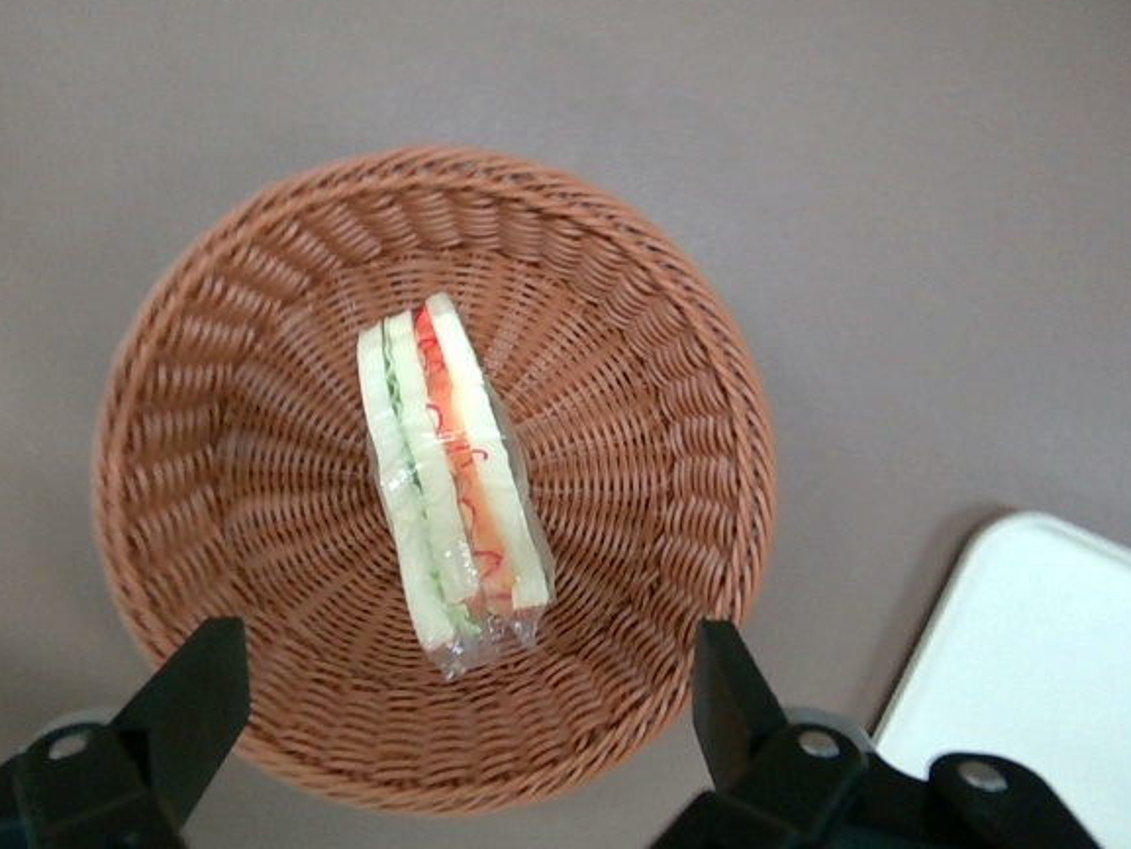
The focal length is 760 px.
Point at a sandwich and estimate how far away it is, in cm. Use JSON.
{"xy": [451, 497], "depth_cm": 27.4}
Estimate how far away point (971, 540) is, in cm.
39.2
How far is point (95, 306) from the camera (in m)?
0.366
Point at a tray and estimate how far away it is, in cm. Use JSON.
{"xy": [1055, 673], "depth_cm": 40.2}
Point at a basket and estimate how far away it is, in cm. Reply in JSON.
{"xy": [195, 400], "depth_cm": 34.7}
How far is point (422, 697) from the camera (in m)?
0.374
